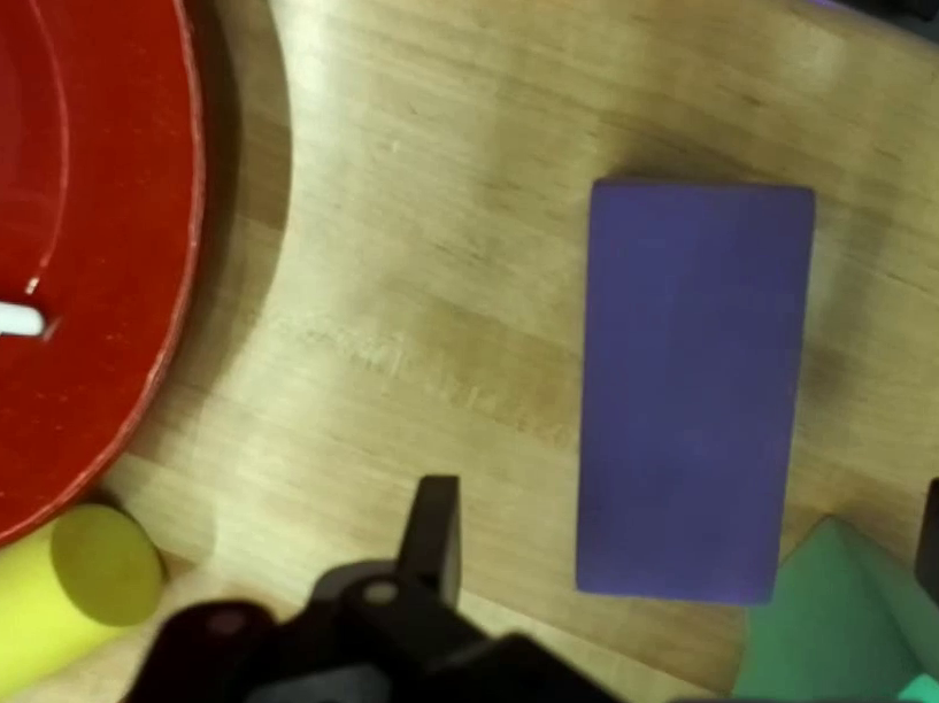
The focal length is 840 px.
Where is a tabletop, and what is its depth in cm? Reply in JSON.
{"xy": [433, 264], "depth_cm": 22.1}
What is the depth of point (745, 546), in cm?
15.2
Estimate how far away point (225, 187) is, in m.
0.222
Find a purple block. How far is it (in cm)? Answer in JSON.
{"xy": [692, 392], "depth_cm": 14.5}
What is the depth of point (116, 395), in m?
0.218
